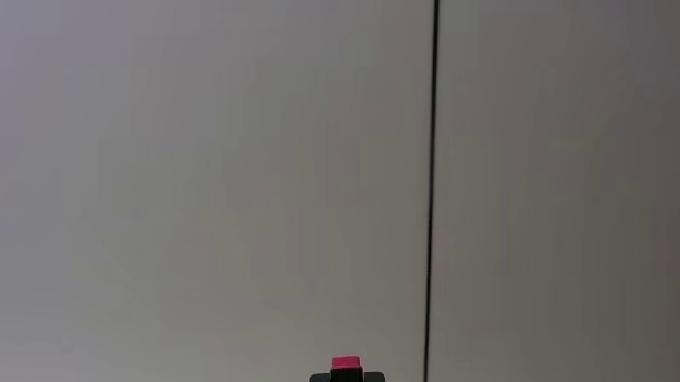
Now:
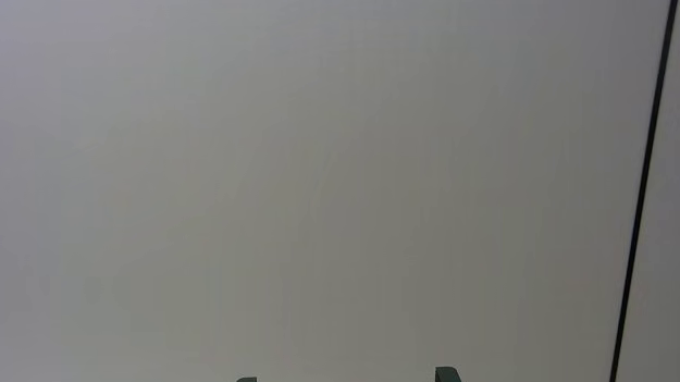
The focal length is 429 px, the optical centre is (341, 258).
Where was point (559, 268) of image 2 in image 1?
[355, 150]
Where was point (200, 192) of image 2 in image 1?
[8, 120]
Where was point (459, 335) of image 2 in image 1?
[286, 220]
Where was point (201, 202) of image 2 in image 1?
[14, 132]
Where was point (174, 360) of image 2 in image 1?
[45, 284]
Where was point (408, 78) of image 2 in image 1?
out of view
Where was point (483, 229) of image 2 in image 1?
[286, 123]
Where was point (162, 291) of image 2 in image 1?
[8, 224]
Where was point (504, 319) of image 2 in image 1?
[319, 200]
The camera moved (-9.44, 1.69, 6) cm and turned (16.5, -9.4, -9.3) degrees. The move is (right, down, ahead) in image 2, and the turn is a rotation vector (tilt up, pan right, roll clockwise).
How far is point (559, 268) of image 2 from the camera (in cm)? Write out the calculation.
Match in image 1: (355, 150)
Lens distortion: small
Corrected for the turn = (355, 150) rotated by (-16.5, 9.4, 9.3) degrees = (433, 284)
Parallax in x = 433 - 559 = -126 px
Pixels from centre = 433 - 341 = 92 px
Depth = (focal length × move right - pixels from centre × move ahead) / parallax = (429 × (-9.44) - 92 × 6) / (-126) = (-4049.76 - 552) / (-126) = -4601.76 / (-126) = 36.5 cm
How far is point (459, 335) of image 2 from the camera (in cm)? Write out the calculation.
Match in image 1: (286, 220)
Lens distortion: small
Corrected for the turn = (286, 220) rotated by (-16.5, 9.4, 9.3) degrees = (353, 342)
Parallax in x = 353 - 459 = -106 px
Pixels from centre = 353 - 341 = 12 px
Depth = (focal length × move right - pixels from centre × move ahead) / parallax = (429 × (-9.44) - 12 × 6) / (-106) = (-4049.76 - 72) / (-106) = -4121.76 / (-106) = 38.9 cm
